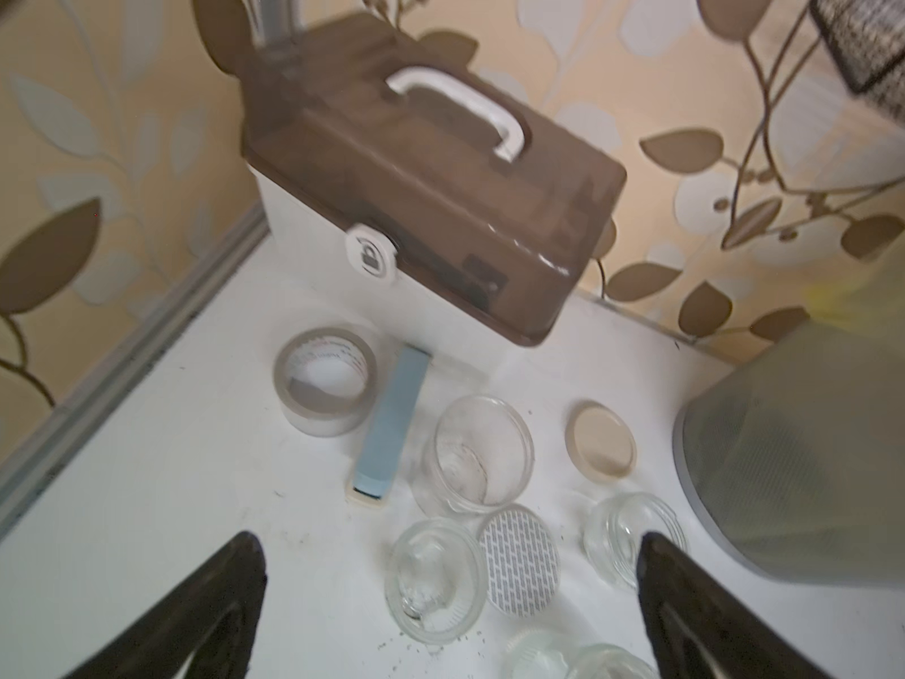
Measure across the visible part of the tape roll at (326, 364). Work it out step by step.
Physical size ~ 10.3 cm
Edges: (325, 327), (325, 436)
Size in the image = 436 - 327 = 109 px
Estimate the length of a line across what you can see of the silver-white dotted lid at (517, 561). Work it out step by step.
Physical size ~ 7.1 cm
Edges: (487, 566), (557, 555)
Size in the image = sqrt((557 - 487)**2 + (566 - 555)**2) = 71 px
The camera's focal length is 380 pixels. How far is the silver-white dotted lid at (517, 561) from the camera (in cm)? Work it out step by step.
Distance from the camera = focal length * physical size / size in the image = 380 * 7.1 / 71 = 38.0 cm
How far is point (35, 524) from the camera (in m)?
0.294
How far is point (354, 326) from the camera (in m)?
0.442
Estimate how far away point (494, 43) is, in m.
0.416
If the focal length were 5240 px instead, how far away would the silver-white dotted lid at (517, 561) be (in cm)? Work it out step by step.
Distance from the camera = focal length * physical size / size in the image = 5240 * 7.1 / 71 = 524.0 cm
